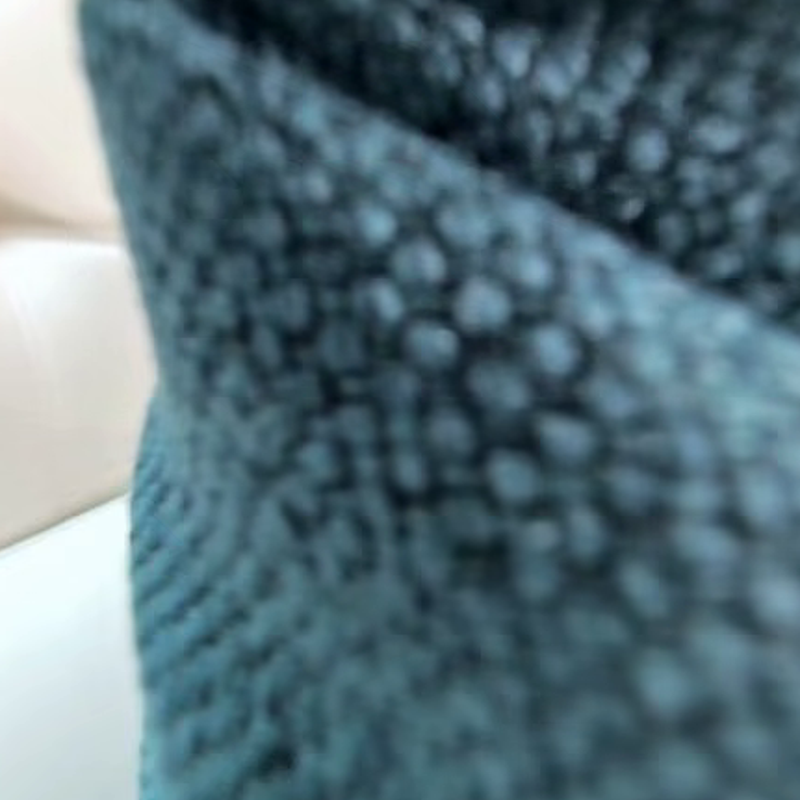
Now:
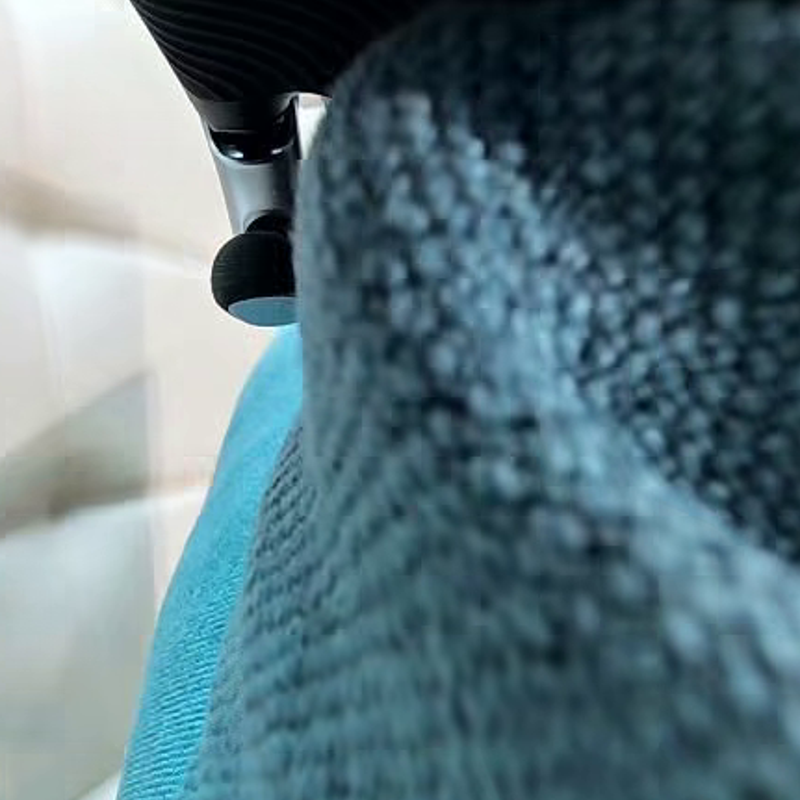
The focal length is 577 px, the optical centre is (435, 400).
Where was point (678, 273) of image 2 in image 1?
moved
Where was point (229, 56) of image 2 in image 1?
out of view
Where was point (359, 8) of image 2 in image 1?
out of view
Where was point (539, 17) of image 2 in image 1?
out of view
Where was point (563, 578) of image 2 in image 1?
moved
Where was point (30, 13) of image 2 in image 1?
out of view
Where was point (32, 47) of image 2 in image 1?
out of view
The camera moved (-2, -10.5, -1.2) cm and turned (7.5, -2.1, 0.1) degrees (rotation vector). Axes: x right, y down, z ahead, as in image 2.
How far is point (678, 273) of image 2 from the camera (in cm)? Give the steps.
Match in image 1: it moved, so can't triangulate
Depth by eye ≈ 5.5 cm
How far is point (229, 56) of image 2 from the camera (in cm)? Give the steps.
Match in image 1: out of view, so can't triangulate
Depth by eye ≈ 7.5 cm
